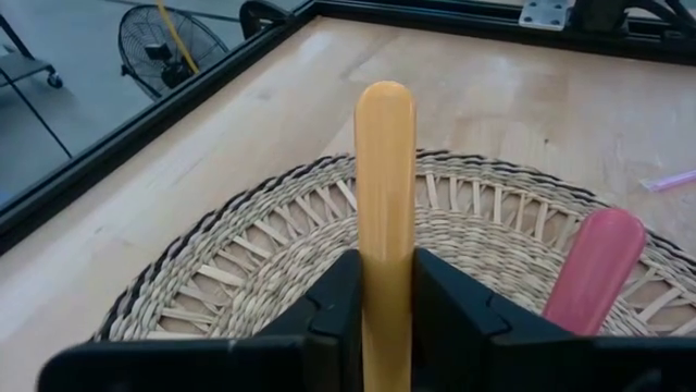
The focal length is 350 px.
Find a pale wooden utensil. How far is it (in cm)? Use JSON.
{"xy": [385, 163], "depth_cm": 10.1}
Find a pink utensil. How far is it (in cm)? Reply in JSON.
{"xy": [594, 270], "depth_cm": 11.9}
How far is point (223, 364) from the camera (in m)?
0.036
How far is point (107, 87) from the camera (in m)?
2.160
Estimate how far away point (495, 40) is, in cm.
43.9
